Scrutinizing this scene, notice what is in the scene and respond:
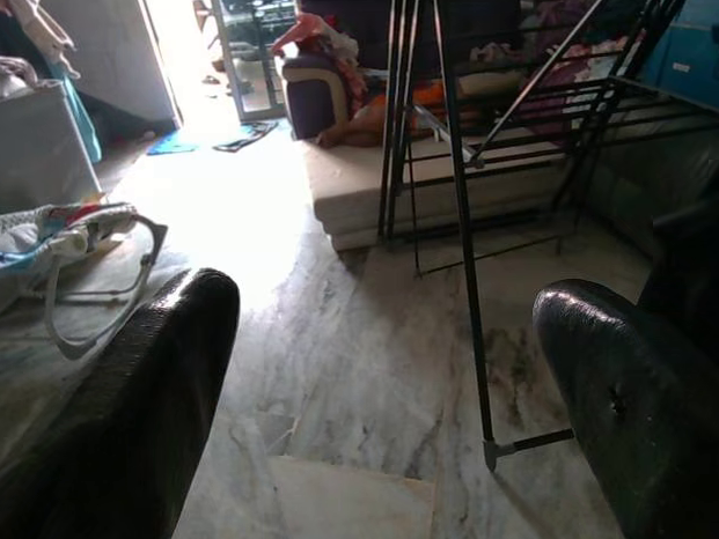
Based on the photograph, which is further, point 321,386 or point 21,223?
point 21,223

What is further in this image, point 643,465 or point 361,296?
point 361,296

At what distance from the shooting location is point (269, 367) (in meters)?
1.119

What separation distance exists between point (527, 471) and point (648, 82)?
1078 millimetres

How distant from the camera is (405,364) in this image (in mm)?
1090

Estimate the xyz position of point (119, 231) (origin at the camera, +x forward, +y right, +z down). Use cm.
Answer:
(141.5, -72.2, -11.3)

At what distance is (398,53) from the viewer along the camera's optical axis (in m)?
0.950

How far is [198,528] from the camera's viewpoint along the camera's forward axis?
0.820 meters

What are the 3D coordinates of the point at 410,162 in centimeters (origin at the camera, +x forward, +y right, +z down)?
(112.0, 12.1, -25.4)

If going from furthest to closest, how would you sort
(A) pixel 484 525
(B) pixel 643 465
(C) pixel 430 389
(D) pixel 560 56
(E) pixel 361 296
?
(E) pixel 361 296 > (C) pixel 430 389 > (A) pixel 484 525 > (D) pixel 560 56 > (B) pixel 643 465

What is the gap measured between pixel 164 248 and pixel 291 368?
778 mm

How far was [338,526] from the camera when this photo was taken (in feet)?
2.635

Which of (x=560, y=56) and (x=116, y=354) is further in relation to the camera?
(x=560, y=56)

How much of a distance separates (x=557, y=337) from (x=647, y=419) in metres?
0.028

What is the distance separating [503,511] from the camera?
79.9 cm

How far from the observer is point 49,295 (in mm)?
1127

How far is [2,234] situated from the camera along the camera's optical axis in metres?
1.342

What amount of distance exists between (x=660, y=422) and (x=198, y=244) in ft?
5.450

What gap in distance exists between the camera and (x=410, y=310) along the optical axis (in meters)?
1.243

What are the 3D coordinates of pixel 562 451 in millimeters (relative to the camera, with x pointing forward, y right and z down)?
(876, 378, 341)

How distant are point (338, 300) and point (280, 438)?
44.9 cm

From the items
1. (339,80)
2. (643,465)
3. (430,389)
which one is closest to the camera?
(643,465)

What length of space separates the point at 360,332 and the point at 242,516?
1.646 feet
